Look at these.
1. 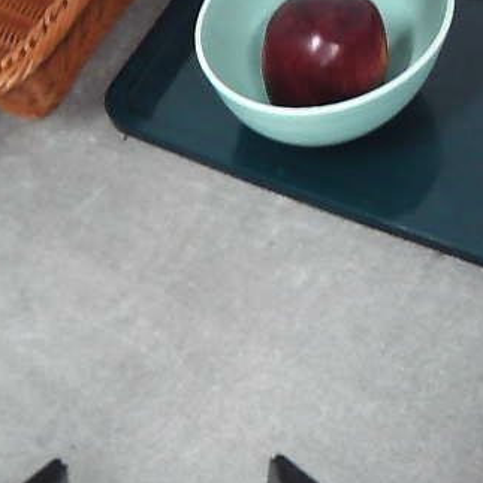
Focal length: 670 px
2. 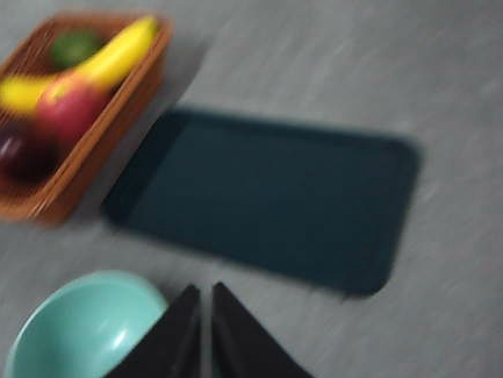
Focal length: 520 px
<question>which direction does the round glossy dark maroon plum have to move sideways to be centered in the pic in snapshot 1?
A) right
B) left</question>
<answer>B) left</answer>
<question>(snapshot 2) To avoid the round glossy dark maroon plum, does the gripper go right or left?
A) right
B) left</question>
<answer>A) right</answer>
